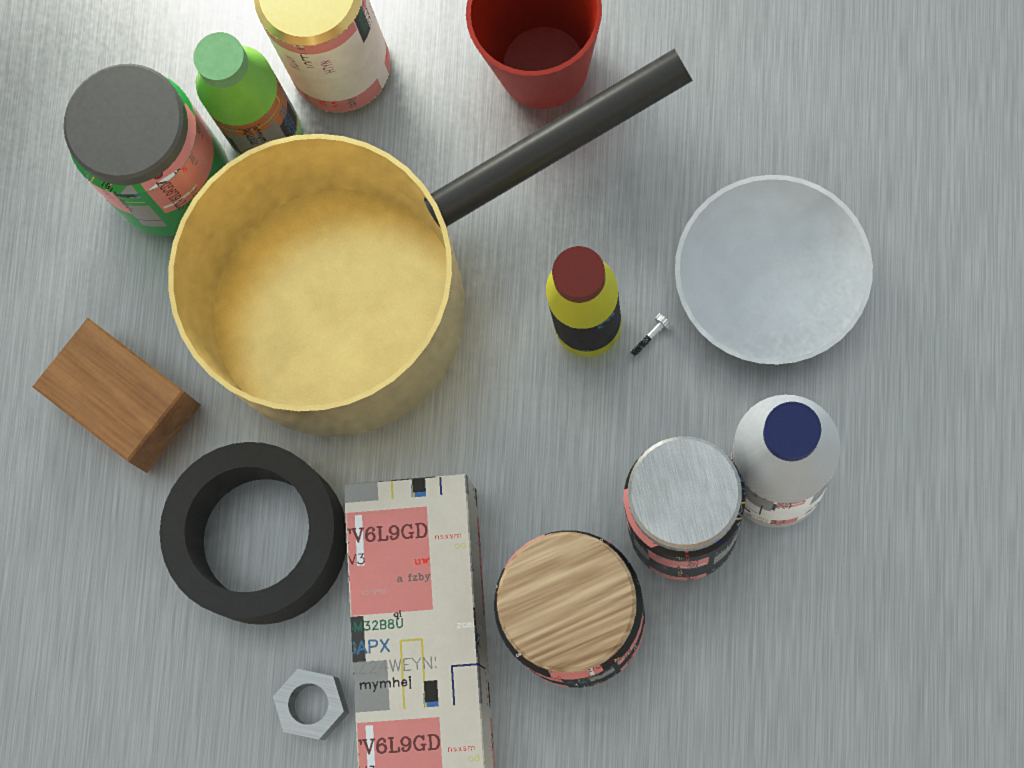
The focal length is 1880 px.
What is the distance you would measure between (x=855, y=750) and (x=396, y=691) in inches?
10.89

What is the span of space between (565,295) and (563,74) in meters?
0.158

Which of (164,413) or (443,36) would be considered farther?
(443,36)

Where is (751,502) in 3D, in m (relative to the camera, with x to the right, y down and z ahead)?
(0.139, 0.069, 1.093)

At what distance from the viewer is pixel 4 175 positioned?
1.245 meters

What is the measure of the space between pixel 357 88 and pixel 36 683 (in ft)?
1.392

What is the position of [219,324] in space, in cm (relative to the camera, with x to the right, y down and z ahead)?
(-18.7, -3.8, 120.6)

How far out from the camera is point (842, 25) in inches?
47.94

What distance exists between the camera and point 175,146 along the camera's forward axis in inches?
44.00

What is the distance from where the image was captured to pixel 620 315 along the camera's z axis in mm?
1165

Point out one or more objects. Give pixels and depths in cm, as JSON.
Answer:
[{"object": "bottle", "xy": [785, 458], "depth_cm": 99.8}, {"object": "block", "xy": [116, 396], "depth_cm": 115.9}]

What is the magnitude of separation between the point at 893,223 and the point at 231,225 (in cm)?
41.8

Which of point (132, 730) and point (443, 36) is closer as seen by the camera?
point (132, 730)

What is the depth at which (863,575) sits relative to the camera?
1.143 meters

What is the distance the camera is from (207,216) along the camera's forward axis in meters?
1.153

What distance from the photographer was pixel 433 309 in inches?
47.11

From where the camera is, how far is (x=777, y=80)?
1213mm
